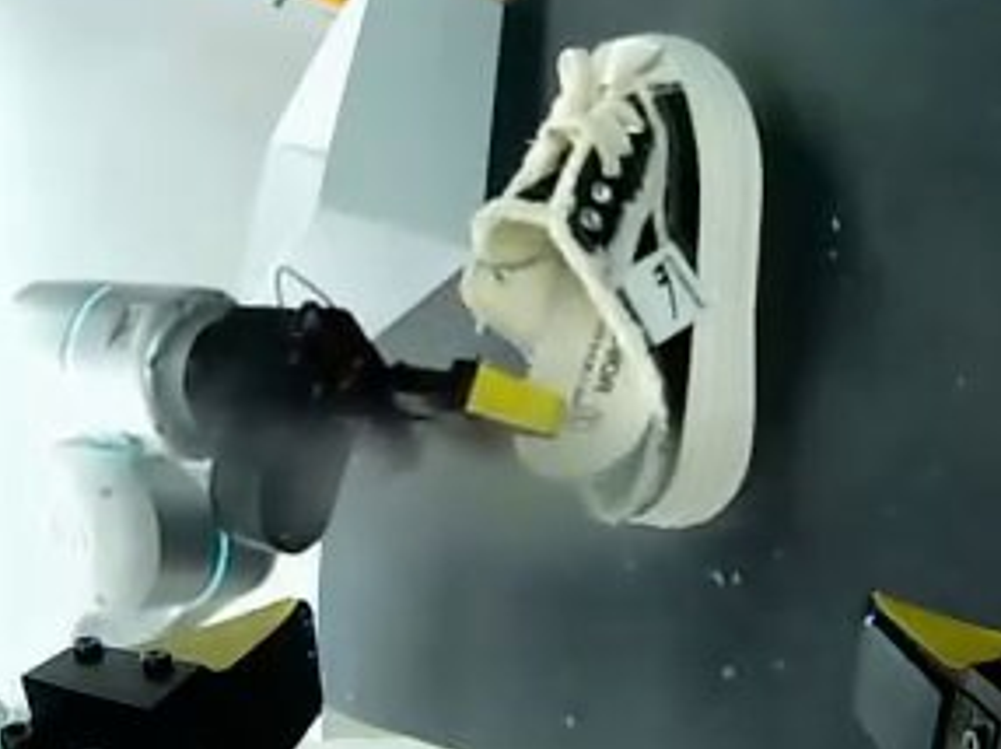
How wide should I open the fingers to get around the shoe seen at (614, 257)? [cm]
I'd say 13.5 cm.

